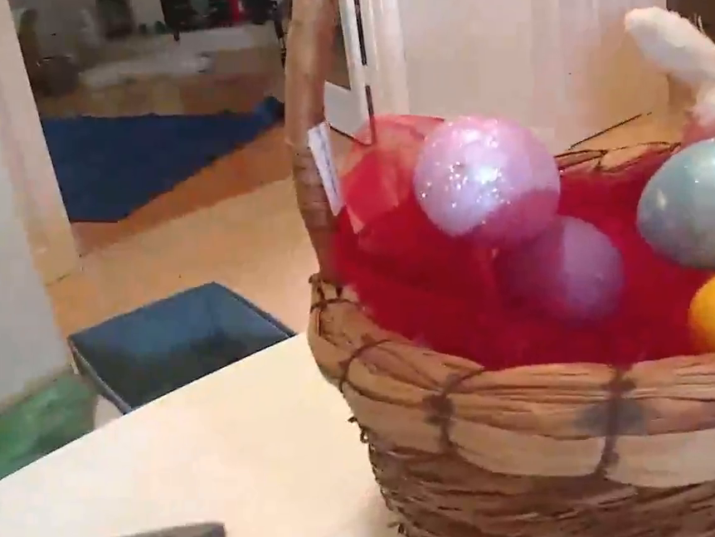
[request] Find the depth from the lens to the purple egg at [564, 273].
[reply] approximately 25.9 cm
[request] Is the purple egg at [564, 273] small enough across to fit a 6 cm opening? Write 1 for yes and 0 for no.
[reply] 1
